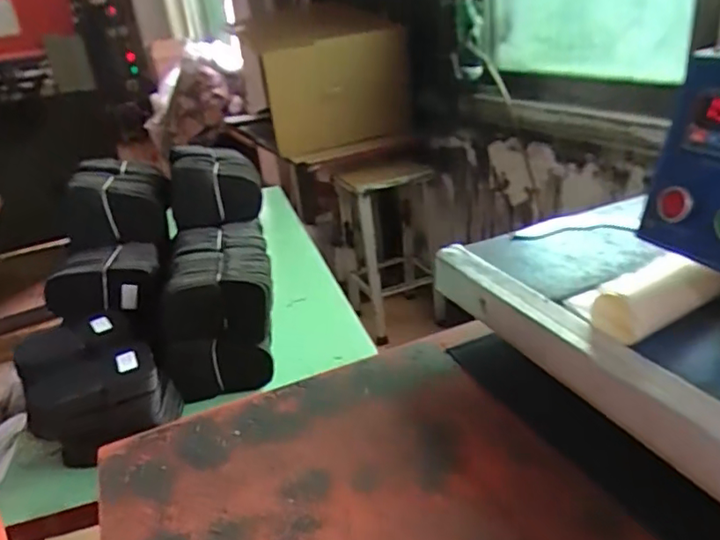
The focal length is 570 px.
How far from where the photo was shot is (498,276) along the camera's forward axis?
0.637 meters

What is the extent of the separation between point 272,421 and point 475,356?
0.263 metres

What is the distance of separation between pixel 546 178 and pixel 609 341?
118.3 cm

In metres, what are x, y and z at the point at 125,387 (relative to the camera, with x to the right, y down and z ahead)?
(-0.280, 0.140, 0.676)

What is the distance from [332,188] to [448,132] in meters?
0.939

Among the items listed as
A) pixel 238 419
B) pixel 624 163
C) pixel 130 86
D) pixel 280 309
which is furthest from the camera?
pixel 130 86

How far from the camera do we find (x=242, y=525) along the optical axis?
525 millimetres

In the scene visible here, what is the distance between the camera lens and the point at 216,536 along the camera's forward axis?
51.5cm

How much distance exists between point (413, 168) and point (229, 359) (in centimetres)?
126.8

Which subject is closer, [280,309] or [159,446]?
[159,446]

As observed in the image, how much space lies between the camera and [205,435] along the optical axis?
63.6 centimetres

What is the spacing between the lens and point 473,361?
71.1cm

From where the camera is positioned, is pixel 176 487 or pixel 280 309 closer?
pixel 176 487

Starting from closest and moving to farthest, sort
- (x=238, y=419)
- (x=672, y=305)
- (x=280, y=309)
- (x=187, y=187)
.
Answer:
(x=672, y=305), (x=238, y=419), (x=187, y=187), (x=280, y=309)

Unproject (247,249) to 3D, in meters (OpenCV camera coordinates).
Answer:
(-0.169, -0.031, 0.855)

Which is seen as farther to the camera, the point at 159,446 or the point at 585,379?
the point at 159,446

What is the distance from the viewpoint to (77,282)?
822 mm

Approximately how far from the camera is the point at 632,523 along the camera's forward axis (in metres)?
0.483

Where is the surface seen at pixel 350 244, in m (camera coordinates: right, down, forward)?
(-0.040, -0.110, 2.482)

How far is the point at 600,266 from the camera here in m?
0.639

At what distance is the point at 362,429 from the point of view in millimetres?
620

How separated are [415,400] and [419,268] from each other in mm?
1630

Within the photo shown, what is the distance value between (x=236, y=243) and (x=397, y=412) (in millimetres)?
393
